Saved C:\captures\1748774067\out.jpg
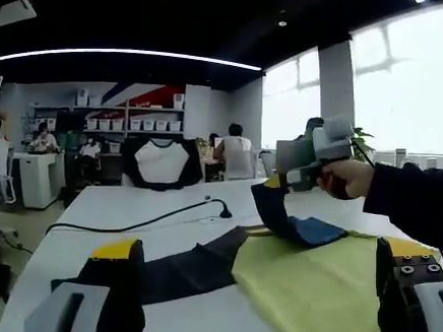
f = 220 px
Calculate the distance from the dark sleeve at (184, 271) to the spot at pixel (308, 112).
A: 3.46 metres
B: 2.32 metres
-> A
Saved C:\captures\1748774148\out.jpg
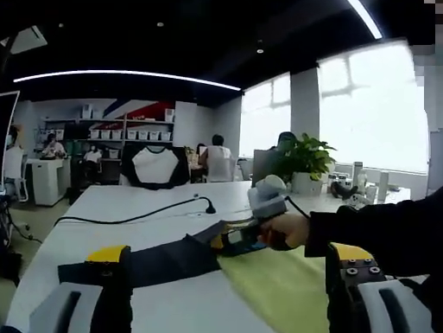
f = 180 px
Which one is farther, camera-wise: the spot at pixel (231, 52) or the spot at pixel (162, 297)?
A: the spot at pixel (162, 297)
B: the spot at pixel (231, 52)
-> B
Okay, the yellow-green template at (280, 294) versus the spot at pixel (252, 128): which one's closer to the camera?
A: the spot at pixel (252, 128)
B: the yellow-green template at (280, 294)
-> B
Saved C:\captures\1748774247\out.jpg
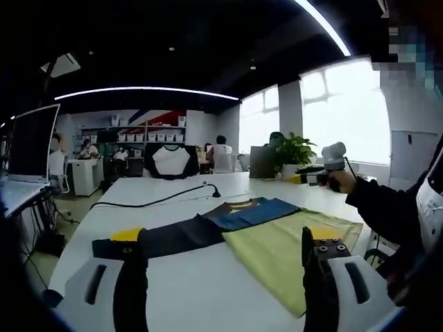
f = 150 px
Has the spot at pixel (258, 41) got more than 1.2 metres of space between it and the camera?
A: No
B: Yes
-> B
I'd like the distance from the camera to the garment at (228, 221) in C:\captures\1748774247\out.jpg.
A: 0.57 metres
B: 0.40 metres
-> B
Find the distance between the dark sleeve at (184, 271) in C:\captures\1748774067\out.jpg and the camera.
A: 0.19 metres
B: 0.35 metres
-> B
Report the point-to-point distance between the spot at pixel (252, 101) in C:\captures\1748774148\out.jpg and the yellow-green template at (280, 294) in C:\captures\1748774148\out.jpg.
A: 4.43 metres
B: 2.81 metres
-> A
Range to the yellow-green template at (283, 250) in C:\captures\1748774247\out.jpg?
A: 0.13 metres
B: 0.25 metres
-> B
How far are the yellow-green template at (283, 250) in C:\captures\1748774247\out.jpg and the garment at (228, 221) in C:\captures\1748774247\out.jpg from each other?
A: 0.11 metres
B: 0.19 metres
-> B
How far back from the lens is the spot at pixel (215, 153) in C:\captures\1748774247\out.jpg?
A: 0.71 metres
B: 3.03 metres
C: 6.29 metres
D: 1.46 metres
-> B
